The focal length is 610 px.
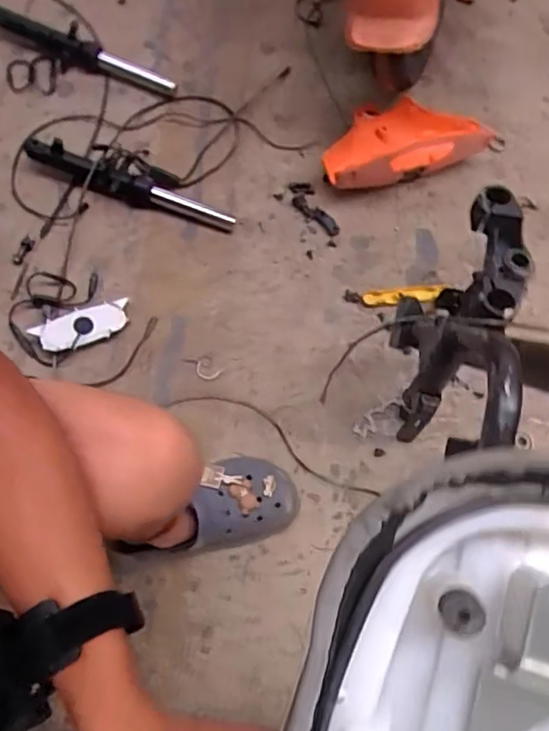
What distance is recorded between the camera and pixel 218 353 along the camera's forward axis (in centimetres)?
91.4

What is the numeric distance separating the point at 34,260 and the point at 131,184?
20.2 centimetres

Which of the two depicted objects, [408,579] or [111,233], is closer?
[408,579]

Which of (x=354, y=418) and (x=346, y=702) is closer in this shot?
(x=346, y=702)

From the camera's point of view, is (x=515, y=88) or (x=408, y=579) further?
(x=515, y=88)

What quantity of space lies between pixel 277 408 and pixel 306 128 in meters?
0.57

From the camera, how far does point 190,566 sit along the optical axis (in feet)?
2.68

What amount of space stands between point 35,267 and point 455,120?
2.521 ft

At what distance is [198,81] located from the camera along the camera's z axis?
1161 mm

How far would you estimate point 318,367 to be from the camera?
0.94 m

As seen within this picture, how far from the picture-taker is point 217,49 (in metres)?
1.18

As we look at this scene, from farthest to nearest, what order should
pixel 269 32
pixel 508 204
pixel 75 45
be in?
pixel 269 32
pixel 75 45
pixel 508 204

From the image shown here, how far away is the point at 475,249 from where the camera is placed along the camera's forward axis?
1.15 metres

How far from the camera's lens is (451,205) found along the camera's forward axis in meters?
1.10

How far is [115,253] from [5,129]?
11.80 inches

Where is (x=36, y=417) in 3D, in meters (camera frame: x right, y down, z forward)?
(-0.146, 0.032, 0.366)

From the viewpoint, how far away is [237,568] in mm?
821

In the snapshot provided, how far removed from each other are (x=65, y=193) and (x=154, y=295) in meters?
0.23

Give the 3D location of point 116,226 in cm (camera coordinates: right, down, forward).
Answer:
(-25.8, -22.6, 98.5)

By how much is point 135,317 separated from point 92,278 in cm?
10.0

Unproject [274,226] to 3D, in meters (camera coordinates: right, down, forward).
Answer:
(-0.001, -0.241, 1.055)

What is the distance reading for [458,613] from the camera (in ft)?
0.90

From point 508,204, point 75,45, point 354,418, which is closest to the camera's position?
point 508,204
